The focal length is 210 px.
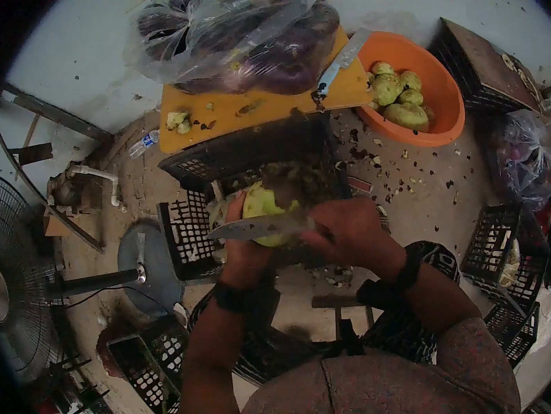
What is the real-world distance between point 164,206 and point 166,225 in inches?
2.17

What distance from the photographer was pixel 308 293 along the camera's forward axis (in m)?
0.70

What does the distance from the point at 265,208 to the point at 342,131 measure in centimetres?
62.3

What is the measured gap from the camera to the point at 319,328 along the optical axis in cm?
66.0

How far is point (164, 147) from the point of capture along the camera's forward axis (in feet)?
1.72

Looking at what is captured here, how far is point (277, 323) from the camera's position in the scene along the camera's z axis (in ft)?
2.36

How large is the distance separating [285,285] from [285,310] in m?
0.10

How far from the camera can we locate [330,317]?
0.66 m

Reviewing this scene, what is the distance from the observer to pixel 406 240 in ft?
2.19

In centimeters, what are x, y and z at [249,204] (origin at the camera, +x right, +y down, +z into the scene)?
(-3.2, -0.3, 25.7)

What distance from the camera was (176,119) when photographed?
18.97 inches

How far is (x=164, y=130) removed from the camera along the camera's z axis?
20.56 inches

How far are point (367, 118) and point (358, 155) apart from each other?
0.17 meters

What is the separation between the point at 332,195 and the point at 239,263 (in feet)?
1.54

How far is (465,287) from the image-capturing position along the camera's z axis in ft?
1.86

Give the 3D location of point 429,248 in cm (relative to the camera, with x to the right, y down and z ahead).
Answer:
(26.3, 6.8, 28.7)

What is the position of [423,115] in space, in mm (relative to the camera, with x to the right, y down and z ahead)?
(506, -335, 556)
